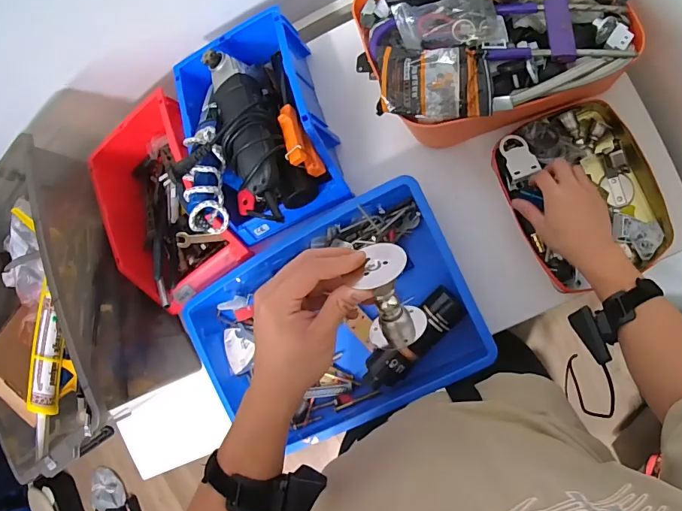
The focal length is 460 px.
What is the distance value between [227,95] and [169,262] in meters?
0.303

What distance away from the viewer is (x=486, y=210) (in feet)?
2.188

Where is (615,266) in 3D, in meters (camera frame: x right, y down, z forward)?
(0.290, 0.006, 0.432)

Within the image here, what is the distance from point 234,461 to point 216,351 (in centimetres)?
41.0

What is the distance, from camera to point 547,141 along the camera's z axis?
0.598m

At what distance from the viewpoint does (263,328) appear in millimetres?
362

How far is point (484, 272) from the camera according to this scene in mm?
667

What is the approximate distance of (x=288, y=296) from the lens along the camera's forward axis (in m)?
0.354

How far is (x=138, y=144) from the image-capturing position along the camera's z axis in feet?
2.586

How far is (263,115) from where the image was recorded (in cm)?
62.8

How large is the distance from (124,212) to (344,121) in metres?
0.424

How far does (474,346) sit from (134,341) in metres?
0.531

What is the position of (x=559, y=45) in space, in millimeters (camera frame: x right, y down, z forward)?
(248, -270, 484)

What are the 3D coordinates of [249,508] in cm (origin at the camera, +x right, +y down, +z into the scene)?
(-9.0, 21.0, 35.2)

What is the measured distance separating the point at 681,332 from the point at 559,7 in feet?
1.401

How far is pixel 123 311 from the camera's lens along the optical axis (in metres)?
0.711

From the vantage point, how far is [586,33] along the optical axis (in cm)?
49.9
